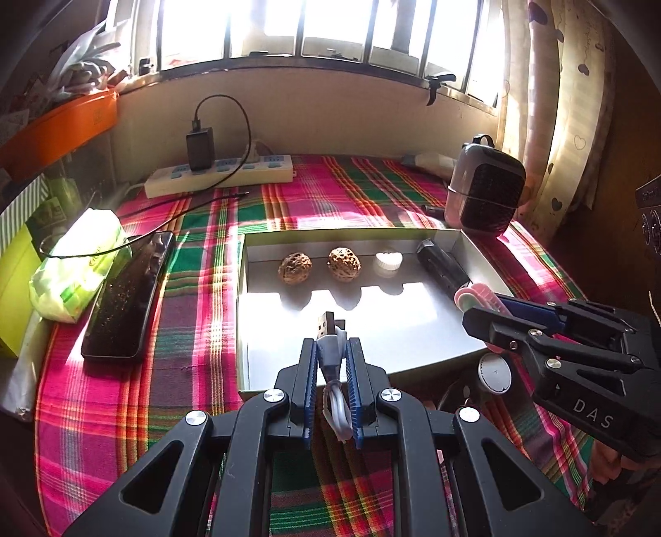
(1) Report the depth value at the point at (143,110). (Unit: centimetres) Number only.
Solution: 30.9
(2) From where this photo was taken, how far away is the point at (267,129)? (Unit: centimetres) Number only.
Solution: 43.2
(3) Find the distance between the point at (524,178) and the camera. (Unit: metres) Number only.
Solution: 0.261
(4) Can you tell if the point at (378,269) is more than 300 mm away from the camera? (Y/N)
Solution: N
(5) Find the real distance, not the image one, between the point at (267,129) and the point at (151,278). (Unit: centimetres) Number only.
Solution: 38.2
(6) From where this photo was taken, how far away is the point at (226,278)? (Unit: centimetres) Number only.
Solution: 22.4
